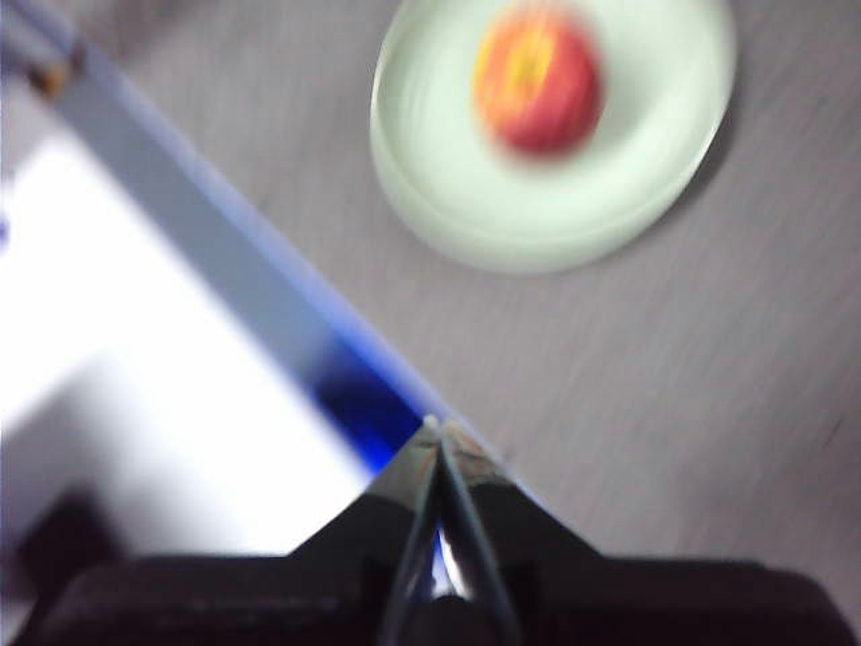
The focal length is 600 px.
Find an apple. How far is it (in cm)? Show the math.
Location: (536, 80)
Endpoints: (472, 86), (599, 74)
Apparent size = sqrt((599 - 472)^2 + (86 - 74)^2) = 128 px
Physical size: about 6.7 cm
Distance from the camera = focal length * physical size / apparent size = 600 * 6.7 / 128 = 31.4 cm
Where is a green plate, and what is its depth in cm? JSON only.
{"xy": [498, 209], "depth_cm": 37.2}
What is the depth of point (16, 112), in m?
0.482
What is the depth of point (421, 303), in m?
0.370
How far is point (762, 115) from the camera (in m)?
0.357
